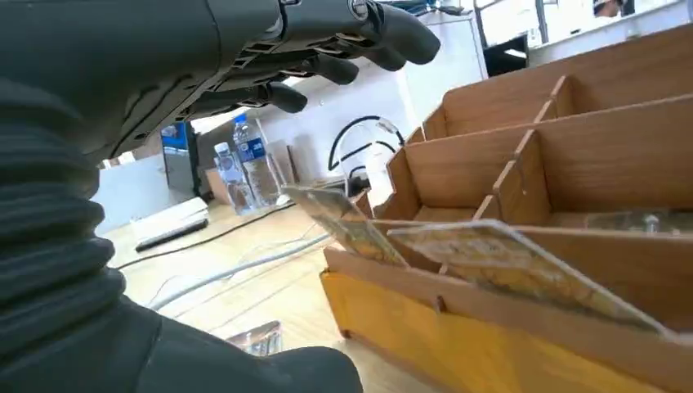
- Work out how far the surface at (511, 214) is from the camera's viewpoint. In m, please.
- roughly 0.176 m
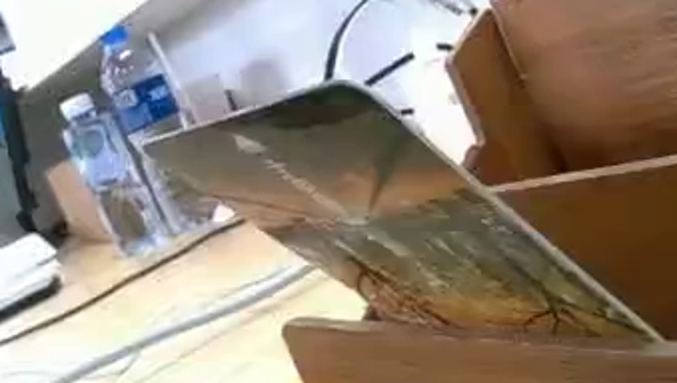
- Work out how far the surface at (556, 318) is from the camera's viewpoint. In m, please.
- roughly 0.113 m
